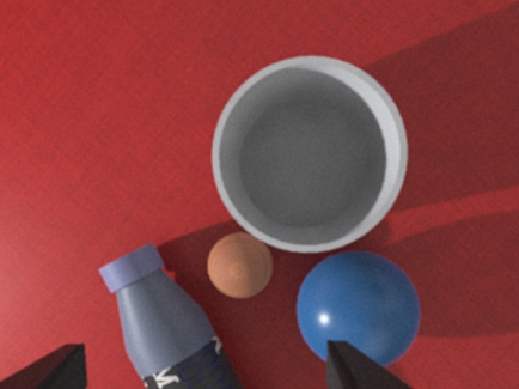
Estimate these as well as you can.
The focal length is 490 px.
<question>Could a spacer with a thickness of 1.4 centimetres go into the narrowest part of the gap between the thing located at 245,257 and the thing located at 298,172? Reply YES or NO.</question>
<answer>NO</answer>
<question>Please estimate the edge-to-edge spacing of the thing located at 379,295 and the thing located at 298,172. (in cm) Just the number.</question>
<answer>1.0</answer>
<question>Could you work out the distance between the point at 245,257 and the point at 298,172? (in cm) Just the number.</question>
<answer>5.3</answer>
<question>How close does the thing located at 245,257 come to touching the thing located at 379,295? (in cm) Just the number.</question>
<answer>1.7</answer>
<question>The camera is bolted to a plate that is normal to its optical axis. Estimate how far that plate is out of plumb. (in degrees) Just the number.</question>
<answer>87</answer>
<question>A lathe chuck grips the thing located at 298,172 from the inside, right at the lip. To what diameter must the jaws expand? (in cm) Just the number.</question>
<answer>6.8</answer>
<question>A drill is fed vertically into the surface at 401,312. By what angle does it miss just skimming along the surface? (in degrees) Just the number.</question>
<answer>55</answer>
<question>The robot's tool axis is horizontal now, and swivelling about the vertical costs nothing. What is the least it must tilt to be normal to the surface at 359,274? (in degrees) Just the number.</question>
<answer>42</answer>
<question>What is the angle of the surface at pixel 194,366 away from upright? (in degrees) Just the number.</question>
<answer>59</answer>
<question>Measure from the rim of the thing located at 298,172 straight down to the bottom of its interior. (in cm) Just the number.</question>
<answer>6.3</answer>
